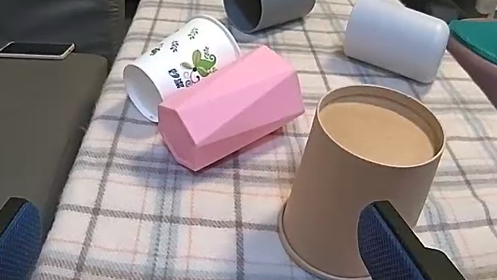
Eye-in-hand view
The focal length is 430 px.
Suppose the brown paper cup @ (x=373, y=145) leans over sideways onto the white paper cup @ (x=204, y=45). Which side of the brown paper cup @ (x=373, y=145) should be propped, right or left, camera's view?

left

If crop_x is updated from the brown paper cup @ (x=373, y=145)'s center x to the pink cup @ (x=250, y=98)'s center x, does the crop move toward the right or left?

left

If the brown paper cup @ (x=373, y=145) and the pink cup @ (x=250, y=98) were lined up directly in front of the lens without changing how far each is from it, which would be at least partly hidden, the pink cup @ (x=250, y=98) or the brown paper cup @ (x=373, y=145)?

the pink cup

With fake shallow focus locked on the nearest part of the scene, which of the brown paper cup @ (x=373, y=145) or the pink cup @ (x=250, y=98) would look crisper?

the brown paper cup

